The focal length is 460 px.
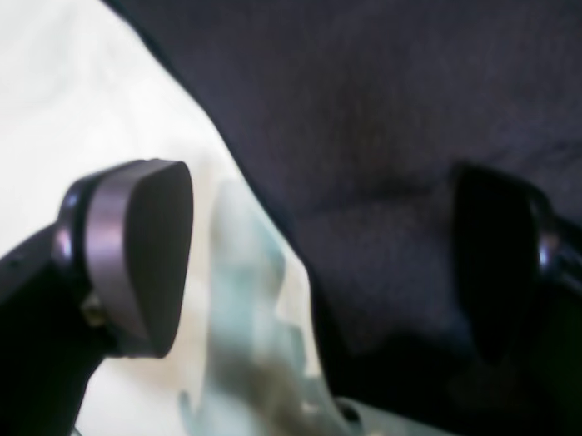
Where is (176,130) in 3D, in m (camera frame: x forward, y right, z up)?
(0.142, -0.034, 0.026)

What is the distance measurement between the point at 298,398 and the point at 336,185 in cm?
6.5

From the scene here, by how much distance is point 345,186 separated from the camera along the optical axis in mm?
131

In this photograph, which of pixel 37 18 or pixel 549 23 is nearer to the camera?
pixel 549 23

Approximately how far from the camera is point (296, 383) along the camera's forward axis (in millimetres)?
137

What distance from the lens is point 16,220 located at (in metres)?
0.16

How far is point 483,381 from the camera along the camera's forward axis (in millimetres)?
121

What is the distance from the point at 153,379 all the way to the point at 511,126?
0.435 ft

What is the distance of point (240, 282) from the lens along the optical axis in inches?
5.53

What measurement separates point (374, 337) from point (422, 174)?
0.05 meters

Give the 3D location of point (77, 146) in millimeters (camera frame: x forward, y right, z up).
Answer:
(153, -69, 23)

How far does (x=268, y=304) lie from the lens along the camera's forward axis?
13.9 centimetres

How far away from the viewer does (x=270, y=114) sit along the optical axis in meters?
0.14

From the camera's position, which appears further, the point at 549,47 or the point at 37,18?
the point at 37,18

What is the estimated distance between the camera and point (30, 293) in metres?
0.07

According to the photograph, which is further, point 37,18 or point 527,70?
point 37,18

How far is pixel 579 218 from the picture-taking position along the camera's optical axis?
11.1 cm

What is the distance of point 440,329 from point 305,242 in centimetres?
4.6

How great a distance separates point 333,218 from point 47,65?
10.6 centimetres

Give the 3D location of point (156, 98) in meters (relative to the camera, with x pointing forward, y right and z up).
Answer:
(0.143, -0.040, 0.036)
